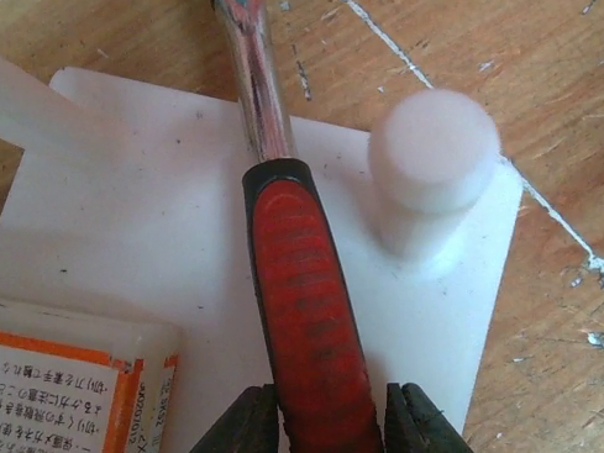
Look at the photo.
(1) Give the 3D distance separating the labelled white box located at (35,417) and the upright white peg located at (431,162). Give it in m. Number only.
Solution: 0.091
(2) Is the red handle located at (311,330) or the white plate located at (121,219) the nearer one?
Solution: red handle
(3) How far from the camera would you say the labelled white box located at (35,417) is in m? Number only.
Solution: 0.094
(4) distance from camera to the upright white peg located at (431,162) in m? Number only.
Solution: 0.047
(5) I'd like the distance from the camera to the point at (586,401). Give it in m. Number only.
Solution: 0.105
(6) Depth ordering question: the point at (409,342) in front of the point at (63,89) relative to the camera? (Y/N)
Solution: Y
